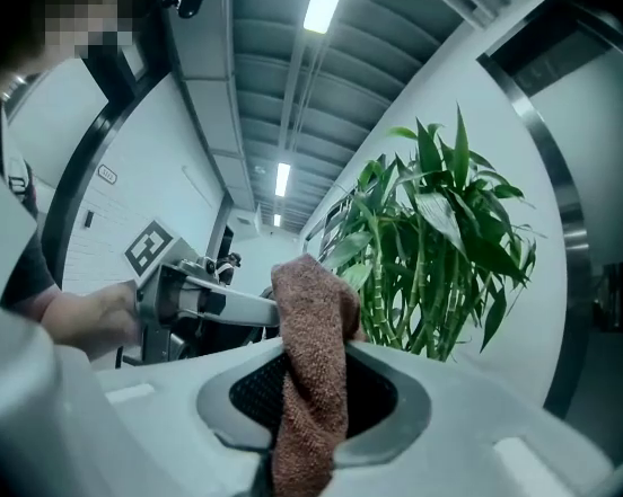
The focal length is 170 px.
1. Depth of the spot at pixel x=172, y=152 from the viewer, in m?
1.91
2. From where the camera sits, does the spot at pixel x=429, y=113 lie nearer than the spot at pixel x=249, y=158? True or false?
True.
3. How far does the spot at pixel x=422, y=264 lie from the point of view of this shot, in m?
0.31
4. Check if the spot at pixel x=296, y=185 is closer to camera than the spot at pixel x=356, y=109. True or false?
False.
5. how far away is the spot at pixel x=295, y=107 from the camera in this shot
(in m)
1.82
